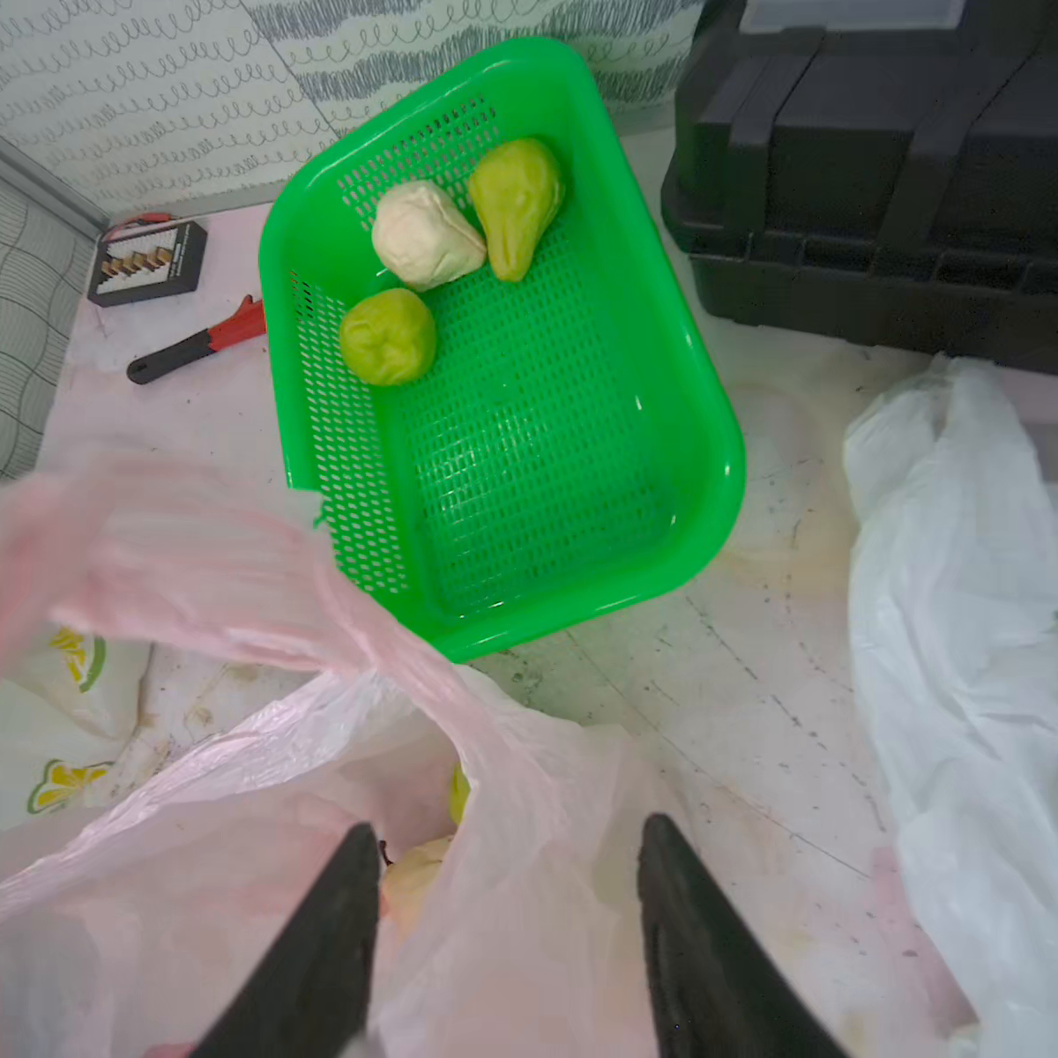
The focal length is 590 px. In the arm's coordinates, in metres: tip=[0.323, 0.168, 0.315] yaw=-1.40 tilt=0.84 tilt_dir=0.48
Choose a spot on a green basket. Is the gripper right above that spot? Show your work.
Green basket: pixel (531, 487)
Where the gripper would land: (665, 766)
Gap right in the image: about -0.079 m
Gap up in the image: about 0.175 m
Image right, in the arm's axes = (cos(yaw), sin(yaw)) = (cos(-1.40), sin(-1.40)) = (0.170, -0.985)
Image up, in the arm's axes = (-sin(yaw), cos(yaw)) = (0.985, 0.170)
Move = gap right * image right + gap up * image up = -0.079 * (0.170, -0.985) + 0.175 * (0.985, 0.170) = (0.159, 0.108) m
New position = tip + move = (0.323, 0.168) + (0.159, 0.108) = (0.482, 0.276) m
Length of the move = sqrt(0.159^2 + 0.108^2) = 0.192 m
Lined up (within 0.02 m)? 0.192 >= 0.02, so no
